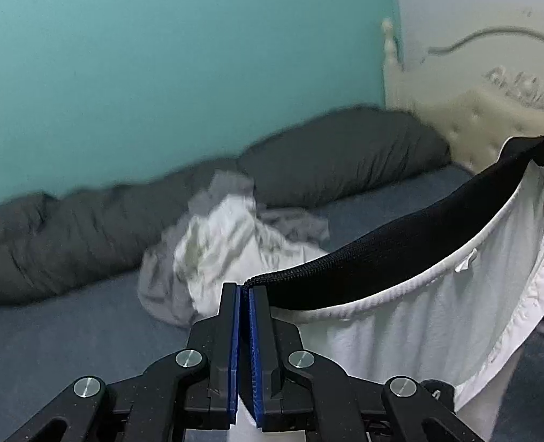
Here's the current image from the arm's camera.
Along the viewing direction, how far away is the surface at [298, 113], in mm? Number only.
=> 1138
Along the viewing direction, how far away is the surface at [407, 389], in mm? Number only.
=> 67
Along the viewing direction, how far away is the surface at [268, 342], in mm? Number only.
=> 87
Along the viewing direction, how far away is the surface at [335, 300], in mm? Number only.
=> 140
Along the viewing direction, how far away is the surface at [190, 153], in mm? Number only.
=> 1045
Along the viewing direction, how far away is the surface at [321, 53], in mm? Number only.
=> 1048
